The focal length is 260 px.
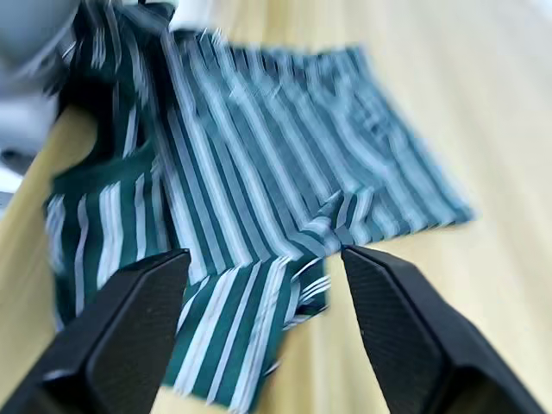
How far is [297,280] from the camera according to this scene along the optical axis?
0.641ft

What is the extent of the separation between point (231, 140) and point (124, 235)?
0.435 ft

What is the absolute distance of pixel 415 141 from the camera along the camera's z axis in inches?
11.10

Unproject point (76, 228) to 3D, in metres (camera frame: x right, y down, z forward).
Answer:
(-0.147, 0.004, 0.193)

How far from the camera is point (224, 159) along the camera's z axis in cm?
25.0

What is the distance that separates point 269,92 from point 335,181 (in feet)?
0.454

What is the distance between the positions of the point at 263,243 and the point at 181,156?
11.4 cm

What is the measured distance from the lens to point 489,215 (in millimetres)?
248

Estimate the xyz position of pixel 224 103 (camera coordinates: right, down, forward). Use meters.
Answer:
(-0.055, -0.128, 0.282)

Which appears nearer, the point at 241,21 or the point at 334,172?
the point at 334,172

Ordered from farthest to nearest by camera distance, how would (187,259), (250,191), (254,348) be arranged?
(250,191), (254,348), (187,259)

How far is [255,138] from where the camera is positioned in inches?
10.56

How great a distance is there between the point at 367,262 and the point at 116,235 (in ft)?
0.613

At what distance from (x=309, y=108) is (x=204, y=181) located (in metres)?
0.151

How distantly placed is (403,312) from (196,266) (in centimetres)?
16.6

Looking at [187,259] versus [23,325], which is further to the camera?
[23,325]

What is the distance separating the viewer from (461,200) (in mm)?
252

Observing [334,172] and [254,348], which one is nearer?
[254,348]

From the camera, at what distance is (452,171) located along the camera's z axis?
0.268 m

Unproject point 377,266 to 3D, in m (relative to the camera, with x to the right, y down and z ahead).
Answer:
(0.028, 0.012, 0.073)

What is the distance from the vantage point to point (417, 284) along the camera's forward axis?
2.55 inches

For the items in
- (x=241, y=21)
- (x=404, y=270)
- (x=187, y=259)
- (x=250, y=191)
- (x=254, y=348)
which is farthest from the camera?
(x=241, y=21)

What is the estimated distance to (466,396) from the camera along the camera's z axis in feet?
0.158
